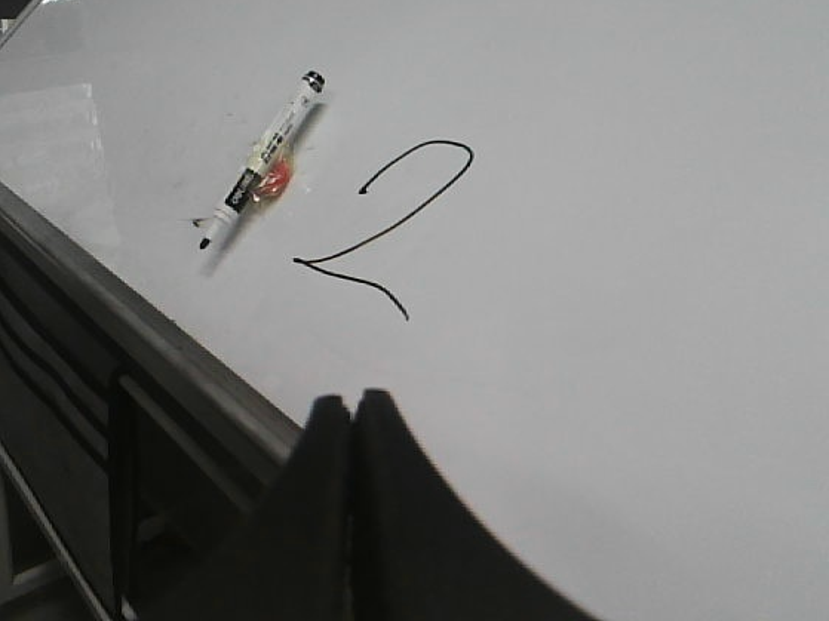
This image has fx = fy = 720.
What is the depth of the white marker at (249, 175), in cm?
47.3
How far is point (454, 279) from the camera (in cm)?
37.0
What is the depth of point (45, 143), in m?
0.69
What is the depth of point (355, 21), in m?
0.53
